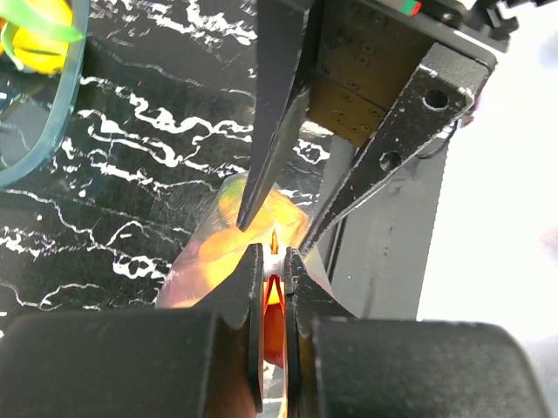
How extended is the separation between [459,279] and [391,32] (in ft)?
1.35

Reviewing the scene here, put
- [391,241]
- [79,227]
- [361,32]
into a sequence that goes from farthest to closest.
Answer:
[391,241] → [79,227] → [361,32]

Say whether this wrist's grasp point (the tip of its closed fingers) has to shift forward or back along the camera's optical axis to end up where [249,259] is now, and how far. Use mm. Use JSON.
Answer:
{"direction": "back", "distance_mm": 24}

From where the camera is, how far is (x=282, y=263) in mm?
134

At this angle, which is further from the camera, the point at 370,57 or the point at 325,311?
the point at 370,57

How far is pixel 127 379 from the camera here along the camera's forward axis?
3.1cm

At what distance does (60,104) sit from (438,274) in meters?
0.46

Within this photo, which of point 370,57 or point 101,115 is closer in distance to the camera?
point 370,57

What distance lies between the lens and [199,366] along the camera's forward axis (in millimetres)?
42

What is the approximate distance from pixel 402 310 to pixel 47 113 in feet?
1.54

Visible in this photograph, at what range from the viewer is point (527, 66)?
0.50 m

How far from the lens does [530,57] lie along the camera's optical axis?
504mm

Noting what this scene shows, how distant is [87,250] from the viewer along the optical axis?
0.36 m

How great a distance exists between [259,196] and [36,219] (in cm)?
30.5

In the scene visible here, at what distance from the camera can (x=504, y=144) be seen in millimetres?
478

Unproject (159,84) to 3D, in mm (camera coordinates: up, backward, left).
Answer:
(150, -395, 141)

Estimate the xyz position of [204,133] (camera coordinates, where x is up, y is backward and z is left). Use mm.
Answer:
(92, -399, 89)

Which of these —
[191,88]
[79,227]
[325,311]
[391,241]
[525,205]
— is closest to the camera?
[325,311]

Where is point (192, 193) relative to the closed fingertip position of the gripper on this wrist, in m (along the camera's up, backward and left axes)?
(0.040, -0.240, 0.099)

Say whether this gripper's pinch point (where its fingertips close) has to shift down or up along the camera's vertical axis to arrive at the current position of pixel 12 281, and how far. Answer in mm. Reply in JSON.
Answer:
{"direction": "down", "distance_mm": 52}

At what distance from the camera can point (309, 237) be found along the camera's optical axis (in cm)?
17.5

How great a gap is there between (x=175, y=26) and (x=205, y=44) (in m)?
0.04

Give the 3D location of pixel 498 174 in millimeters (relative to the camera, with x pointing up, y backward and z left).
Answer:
(53, -472, -305)

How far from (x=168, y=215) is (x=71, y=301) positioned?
13.4 centimetres

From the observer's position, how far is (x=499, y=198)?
0.47 m

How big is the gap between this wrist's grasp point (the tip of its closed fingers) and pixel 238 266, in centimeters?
3.4

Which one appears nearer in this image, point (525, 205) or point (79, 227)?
point (79, 227)
